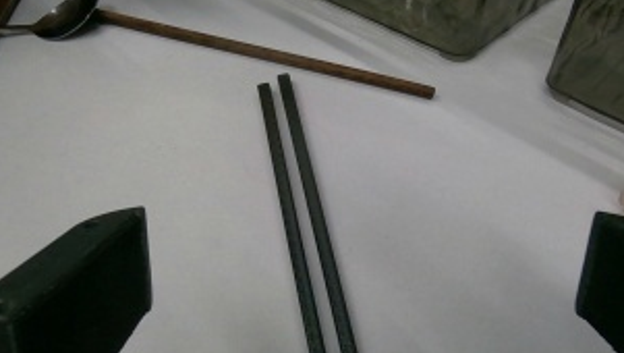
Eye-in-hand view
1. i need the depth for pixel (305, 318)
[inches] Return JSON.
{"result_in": 5.7}
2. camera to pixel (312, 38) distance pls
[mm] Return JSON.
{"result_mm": 253}
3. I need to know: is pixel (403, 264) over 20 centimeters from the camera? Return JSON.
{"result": false}
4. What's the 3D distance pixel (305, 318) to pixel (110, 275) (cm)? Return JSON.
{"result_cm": 8.5}
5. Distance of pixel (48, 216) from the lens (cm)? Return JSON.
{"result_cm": 18.9}
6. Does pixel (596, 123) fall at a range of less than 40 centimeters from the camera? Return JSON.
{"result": true}
